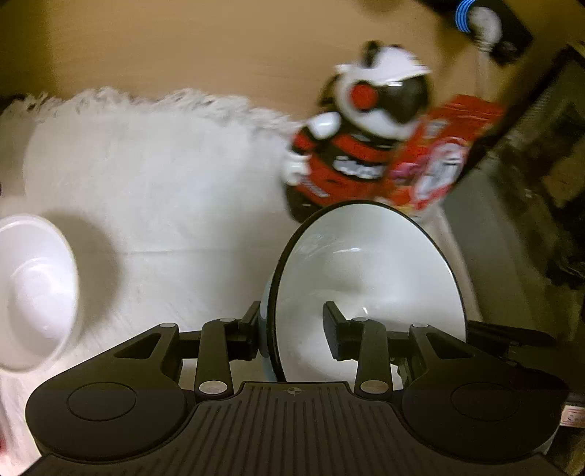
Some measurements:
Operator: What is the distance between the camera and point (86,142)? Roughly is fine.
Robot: 23 cm from the camera.
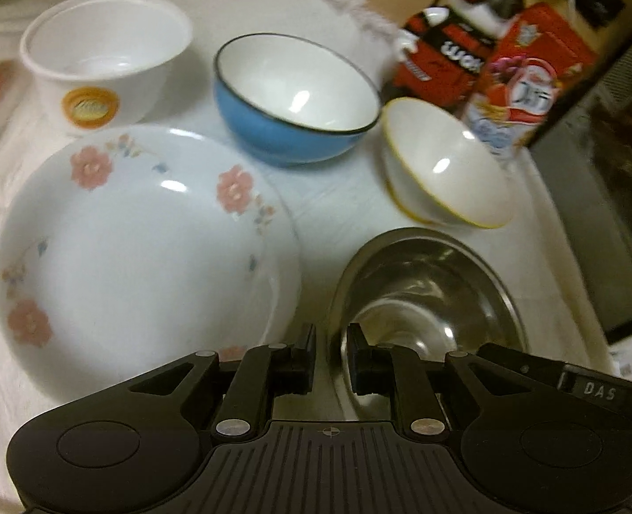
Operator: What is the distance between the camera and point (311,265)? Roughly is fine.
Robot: 24 cm from the camera.
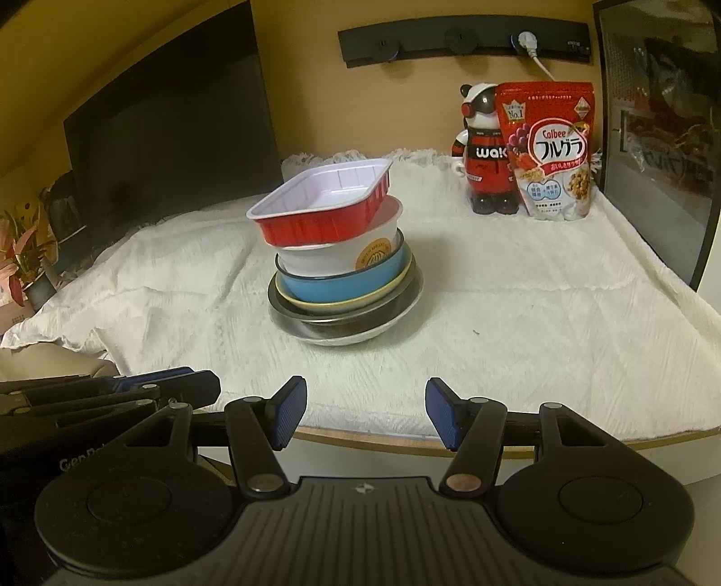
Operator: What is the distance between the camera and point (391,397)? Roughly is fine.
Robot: 31 cm from the camera.
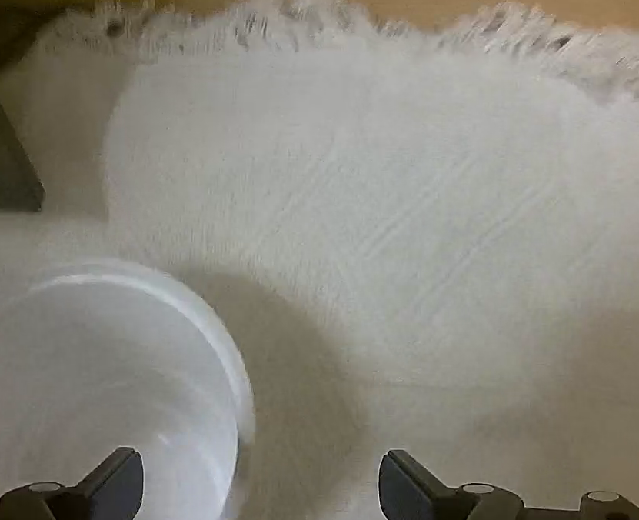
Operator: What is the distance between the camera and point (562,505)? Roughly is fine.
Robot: 22 cm from the camera.
